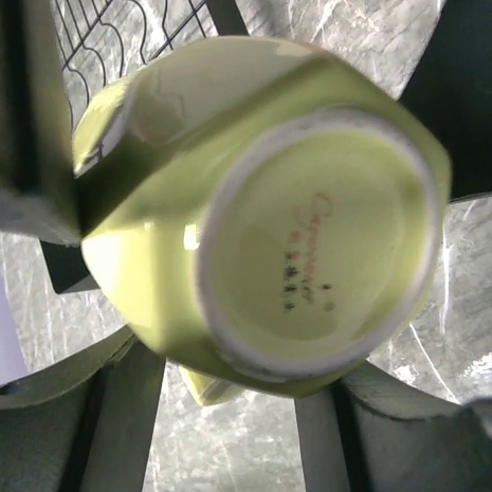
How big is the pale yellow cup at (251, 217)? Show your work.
True size ≈ 5.9 cm
Edges: (218, 377), (288, 42)
Size in the image = √((288 - 218)² + (377 - 42)²) = 342 px
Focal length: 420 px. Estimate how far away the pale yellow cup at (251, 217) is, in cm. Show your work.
Distance = focal length × true size / size in the image = 420 × 5.9 / 342 = 7.2 cm
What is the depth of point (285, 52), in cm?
6.7
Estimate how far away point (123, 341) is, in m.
0.10
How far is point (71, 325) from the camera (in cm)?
55.1
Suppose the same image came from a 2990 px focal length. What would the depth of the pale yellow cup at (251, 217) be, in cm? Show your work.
Distance = focal length × true size / size in the image = 2990 × 5.9 / 342 = 51.6 cm
